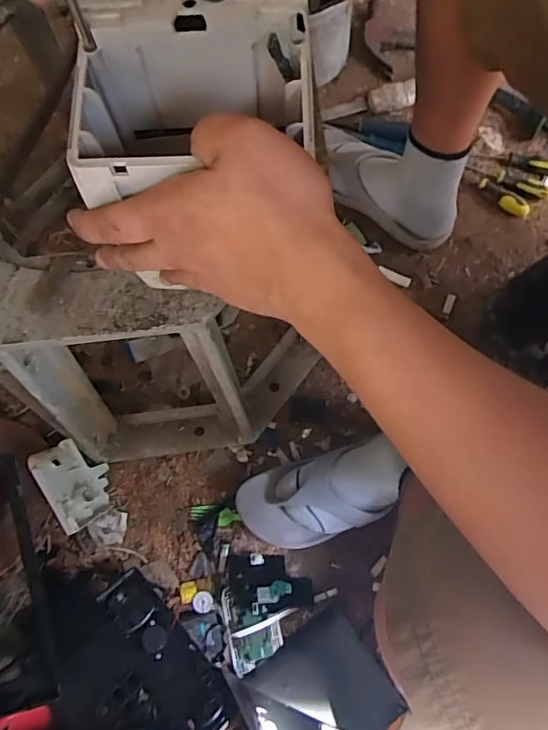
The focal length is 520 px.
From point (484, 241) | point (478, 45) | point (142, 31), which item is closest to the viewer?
point (142, 31)

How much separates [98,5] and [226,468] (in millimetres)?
566

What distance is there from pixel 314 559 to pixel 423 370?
0.55 m

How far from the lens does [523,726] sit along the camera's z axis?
223 mm

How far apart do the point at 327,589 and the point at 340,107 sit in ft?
2.38

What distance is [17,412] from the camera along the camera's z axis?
0.73 meters

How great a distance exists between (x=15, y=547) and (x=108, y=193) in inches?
18.93

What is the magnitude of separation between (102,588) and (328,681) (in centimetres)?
29.4

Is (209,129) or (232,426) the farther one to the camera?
(232,426)

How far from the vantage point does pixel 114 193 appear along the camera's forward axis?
264mm

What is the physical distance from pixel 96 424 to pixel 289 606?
330mm

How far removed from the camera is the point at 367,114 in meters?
0.83

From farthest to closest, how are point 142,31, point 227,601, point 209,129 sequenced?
1. point 227,601
2. point 142,31
3. point 209,129

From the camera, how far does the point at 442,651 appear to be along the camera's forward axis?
228mm

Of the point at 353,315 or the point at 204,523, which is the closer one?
the point at 353,315

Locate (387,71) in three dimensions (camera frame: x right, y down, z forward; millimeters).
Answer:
(183, -472, 830)

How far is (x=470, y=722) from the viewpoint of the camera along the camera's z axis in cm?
22.7

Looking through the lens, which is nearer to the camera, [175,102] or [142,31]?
[142,31]

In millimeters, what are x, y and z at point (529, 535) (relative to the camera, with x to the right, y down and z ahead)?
(90, 60, 181)

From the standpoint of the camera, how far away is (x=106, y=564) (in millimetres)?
673

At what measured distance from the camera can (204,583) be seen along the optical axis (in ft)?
2.21

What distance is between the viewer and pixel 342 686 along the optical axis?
2.009ft

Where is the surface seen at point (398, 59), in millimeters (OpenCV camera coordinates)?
(199, -491, 829)
